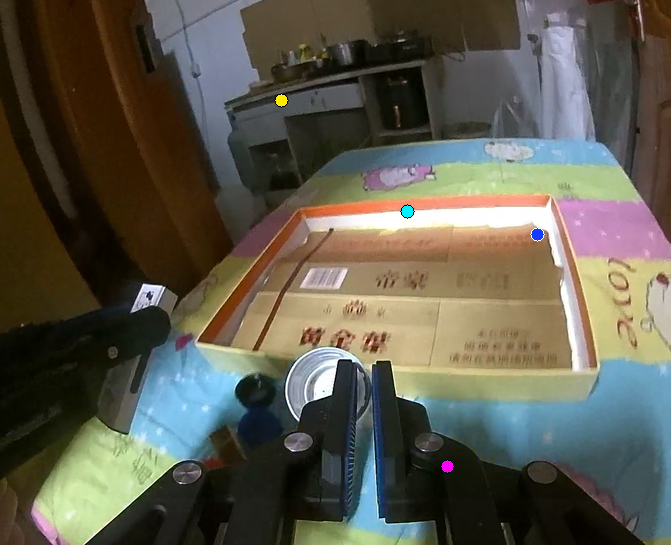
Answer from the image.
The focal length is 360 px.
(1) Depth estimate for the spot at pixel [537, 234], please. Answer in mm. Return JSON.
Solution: {"answer_mm": 319}
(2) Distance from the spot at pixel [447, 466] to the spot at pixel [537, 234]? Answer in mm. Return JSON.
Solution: {"answer_mm": 321}
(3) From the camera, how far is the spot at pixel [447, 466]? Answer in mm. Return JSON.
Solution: {"answer_mm": 64}
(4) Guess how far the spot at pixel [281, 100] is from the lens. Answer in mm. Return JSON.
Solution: {"answer_mm": 1822}
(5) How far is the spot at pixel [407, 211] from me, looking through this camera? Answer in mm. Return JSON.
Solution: {"answer_mm": 396}
